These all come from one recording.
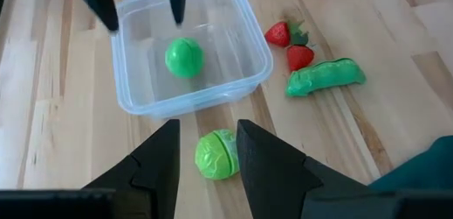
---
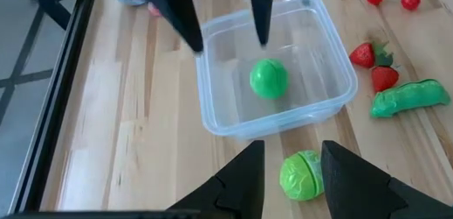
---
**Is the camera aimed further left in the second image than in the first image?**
Yes

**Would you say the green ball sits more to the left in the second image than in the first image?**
No

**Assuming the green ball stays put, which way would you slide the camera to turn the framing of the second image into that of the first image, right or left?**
Right

